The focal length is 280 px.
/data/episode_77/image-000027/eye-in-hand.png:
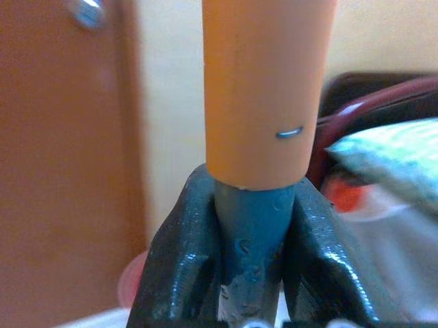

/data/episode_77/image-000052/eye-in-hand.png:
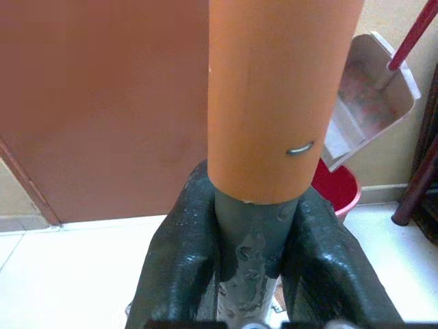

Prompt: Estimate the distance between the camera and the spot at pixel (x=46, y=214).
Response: approx. 98.0 cm

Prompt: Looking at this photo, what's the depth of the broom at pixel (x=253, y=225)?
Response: approx. 6.3 cm

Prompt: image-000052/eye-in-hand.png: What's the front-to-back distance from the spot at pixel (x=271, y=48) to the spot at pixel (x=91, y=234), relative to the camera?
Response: approx. 93.2 cm

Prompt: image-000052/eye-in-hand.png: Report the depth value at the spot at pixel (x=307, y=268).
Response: approx. 6.0 cm

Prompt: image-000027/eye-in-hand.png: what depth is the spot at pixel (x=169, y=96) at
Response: approx. 67.2 cm

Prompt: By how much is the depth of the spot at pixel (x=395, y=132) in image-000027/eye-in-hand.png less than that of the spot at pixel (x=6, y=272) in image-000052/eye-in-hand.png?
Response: 16.2 cm

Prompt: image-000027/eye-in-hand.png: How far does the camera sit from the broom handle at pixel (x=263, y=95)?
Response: approx. 5.6 cm

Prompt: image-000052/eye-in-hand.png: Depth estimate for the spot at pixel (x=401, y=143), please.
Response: approx. 90.1 cm

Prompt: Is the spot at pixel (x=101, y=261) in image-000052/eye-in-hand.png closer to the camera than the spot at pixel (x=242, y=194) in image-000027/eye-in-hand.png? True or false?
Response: false

